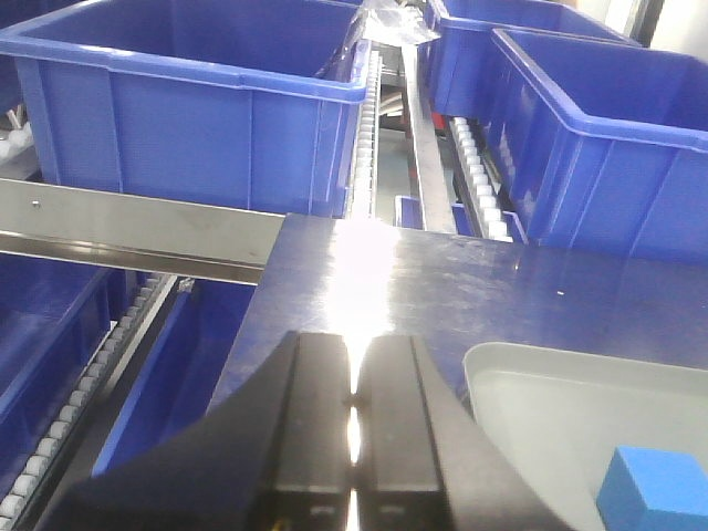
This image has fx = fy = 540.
Input: Work out how far the spot at x=257, y=64 is from the spot at x=684, y=174. (in centimetres) Return JSON.
Output: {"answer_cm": 64.9}
Input: From this vantage point, how far off is the spot at x=684, y=174? (in centimetres) Return JSON.
Output: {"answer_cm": 52.0}
Input: Does the spot at x=349, y=365 sit beyond the 20 centimeters mark from the camera? Return JSON.
Output: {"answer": false}
Input: Distance from camera: which is greater, the spot at x=299, y=401 or the spot at x=145, y=485? Return JSON.
Output: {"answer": "spot at x=299, y=401"}
Input: So how far away from us is the spot at x=521, y=300 in this picture? (in centimetres) Return JSON.
Output: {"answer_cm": 47.1}
